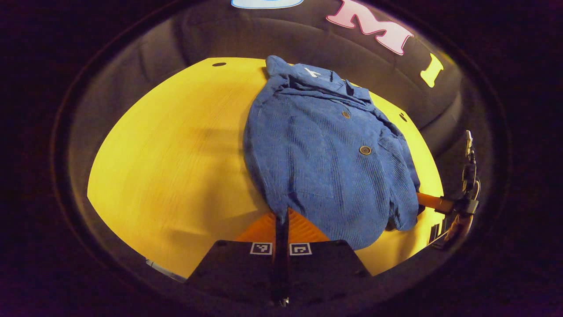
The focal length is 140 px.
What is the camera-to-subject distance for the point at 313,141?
200 mm

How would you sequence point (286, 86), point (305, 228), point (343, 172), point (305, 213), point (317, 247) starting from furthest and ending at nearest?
point (286, 86) > point (343, 172) > point (305, 213) > point (305, 228) > point (317, 247)

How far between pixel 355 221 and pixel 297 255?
0.10 m

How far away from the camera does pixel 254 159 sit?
0.17m

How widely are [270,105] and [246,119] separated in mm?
68

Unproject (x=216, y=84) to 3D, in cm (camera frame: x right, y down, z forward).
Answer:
(-16.7, -22.8, 28.0)

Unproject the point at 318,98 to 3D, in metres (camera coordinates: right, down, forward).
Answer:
(0.084, -0.168, 0.287)

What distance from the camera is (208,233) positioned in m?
0.12

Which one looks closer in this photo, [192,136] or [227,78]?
[192,136]

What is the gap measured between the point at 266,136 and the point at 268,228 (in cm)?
14.0

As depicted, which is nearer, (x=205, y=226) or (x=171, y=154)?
(x=205, y=226)

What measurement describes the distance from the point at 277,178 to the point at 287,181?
1.2 centimetres

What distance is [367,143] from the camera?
0.21 meters

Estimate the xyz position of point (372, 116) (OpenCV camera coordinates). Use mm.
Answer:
(233, -136, 291)

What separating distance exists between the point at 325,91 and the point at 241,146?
10.18 inches

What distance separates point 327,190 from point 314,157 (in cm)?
5.4

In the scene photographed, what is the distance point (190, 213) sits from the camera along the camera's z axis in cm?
12.5

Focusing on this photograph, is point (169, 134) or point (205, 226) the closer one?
point (205, 226)

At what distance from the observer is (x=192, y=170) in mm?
155

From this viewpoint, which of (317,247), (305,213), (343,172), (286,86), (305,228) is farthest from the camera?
(286,86)

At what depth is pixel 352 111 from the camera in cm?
28.2

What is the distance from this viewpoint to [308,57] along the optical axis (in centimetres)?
41.9

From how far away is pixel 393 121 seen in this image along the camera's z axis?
1.121 feet
